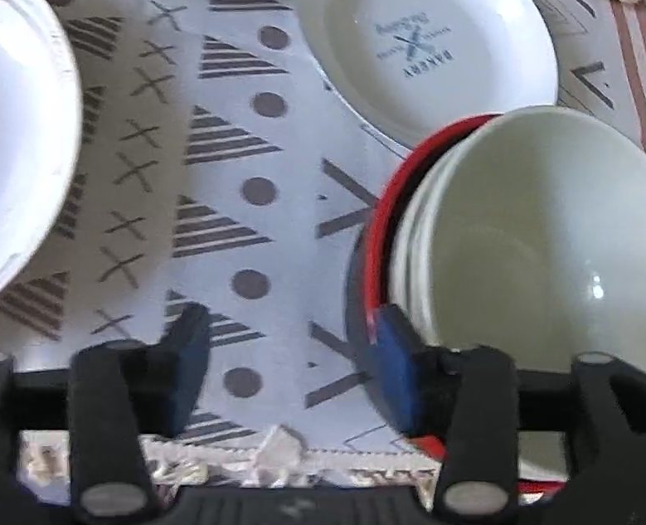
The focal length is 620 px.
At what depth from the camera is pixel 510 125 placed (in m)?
0.231

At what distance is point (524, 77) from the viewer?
13.96 inches

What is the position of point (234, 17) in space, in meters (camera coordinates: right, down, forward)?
(-0.048, -0.132, 0.314)

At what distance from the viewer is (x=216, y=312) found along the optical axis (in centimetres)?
27.9

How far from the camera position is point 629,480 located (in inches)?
2.53

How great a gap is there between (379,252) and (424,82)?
15.7 cm

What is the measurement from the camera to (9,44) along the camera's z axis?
0.823 ft

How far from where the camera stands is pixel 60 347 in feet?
0.807

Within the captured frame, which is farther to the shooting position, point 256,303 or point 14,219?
point 256,303

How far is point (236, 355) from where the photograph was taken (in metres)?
0.278

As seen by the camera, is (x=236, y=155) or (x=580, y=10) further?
(x=580, y=10)

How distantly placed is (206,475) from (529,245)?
0.616 ft

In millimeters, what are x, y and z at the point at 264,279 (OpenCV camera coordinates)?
(-28, 8, 290)

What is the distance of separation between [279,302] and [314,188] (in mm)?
60

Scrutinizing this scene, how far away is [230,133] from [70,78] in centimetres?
8.5

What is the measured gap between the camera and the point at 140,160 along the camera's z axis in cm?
28.0

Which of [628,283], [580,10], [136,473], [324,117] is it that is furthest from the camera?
[580,10]

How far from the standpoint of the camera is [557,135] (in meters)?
0.249

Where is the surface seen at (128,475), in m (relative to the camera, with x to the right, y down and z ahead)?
(-0.022, 0.025, 0.067)

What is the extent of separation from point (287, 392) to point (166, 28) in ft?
0.635

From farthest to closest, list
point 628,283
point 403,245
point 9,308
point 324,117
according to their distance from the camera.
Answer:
point 324,117, point 628,283, point 9,308, point 403,245

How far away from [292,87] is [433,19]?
0.112 meters
